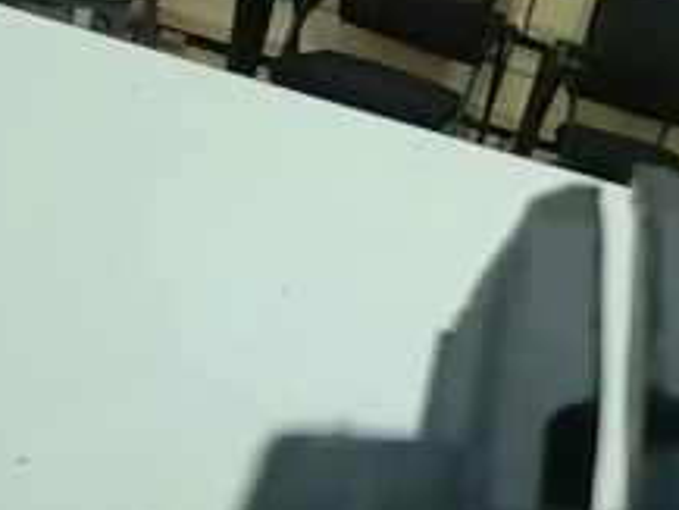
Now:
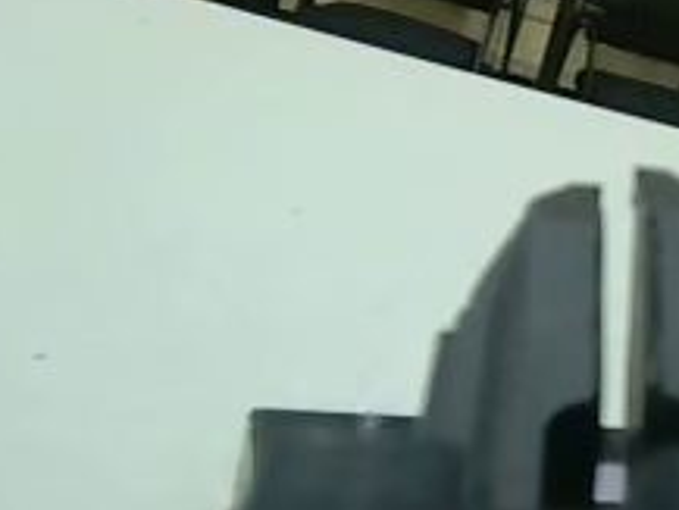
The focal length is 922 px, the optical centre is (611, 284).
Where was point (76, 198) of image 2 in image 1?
[58, 278]
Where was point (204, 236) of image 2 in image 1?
[188, 319]
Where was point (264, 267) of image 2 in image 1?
[249, 353]
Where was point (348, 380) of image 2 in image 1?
hidden
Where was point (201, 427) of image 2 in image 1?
out of view
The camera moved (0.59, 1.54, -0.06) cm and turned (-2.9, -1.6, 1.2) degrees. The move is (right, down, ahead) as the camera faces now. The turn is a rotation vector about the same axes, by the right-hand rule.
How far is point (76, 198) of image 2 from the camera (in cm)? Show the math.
Same point in image 1: (58, 278)
Lens distortion: small
Without the rotation = (58, 278) rotated by (2.9, 1.6, -1.2) degrees = (91, 243)
Shift in y = 243 - 198 = 45 px
Pixels from centre = 243 - 284 = -41 px
Depth = (focal length × move down - pixels from centre × move ahead) / shift = (922 × 1.54 - (-41) × (-0.06)) / 45 = (1419.88 - 2.46) / 45 = 1417.42 / 45 = 31.5 cm
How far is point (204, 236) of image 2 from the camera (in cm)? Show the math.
Same point in image 1: (188, 319)
Lens distortion: small
Without the rotation = (188, 319) rotated by (2.9, 1.6, -1.2) degrees = (219, 281)
Shift in y = 281 - 236 = 45 px
Pixels from centre = 281 - 284 = -3 px
Depth = (focal length × move down - pixels from centre × move ahead) / shift = (922 × 1.54 - (-3) × (-0.06)) / 45 = (1419.88 - 0.18) / 45 = 1419.7 / 45 = 31.5 cm
